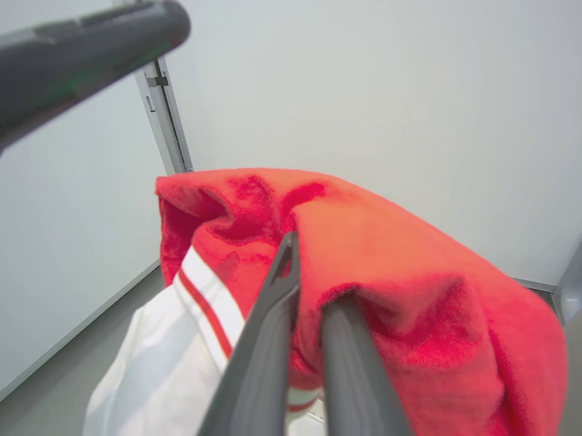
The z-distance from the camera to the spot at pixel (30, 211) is 20.0 in.
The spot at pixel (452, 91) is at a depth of 20.3 in.
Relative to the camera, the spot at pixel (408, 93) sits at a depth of 21.6 in.
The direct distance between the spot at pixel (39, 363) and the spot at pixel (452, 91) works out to 36.5 in.
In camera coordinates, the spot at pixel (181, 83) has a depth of 29.3 in.
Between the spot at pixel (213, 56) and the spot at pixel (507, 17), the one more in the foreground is the spot at pixel (507, 17).
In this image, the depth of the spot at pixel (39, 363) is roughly 22.1 in.
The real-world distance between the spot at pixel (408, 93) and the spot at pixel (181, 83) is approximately 21.4 in.
